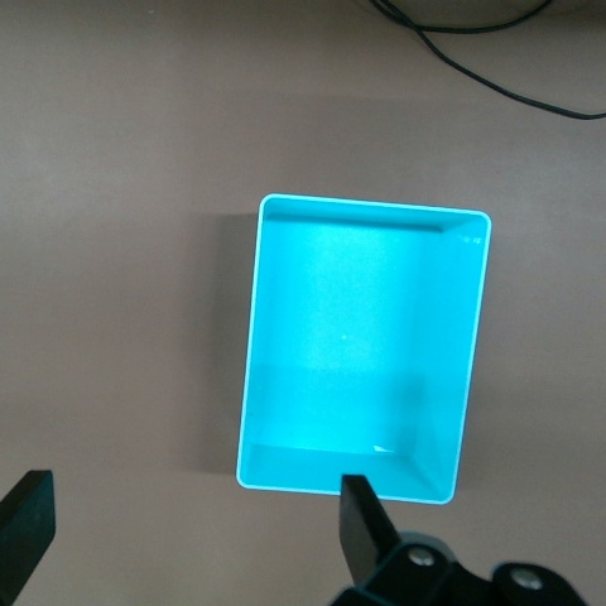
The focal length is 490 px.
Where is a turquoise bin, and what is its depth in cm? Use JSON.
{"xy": [370, 287], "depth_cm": 61.5}
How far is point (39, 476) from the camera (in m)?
0.143
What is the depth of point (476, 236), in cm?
54.0
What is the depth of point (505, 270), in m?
0.610
